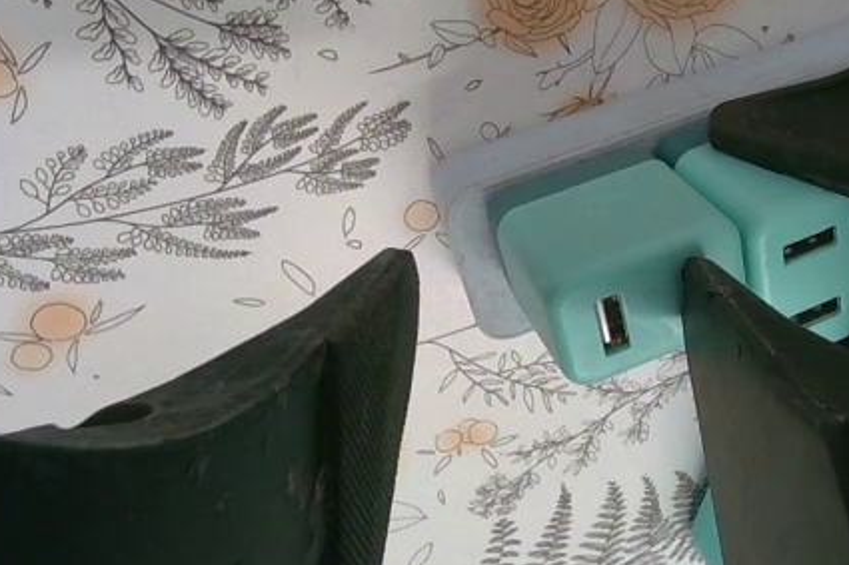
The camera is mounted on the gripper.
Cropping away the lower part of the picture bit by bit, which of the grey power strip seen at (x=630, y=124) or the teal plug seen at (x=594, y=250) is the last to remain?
The grey power strip.
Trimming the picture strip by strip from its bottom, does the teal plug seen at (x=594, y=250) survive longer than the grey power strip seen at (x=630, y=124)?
No.
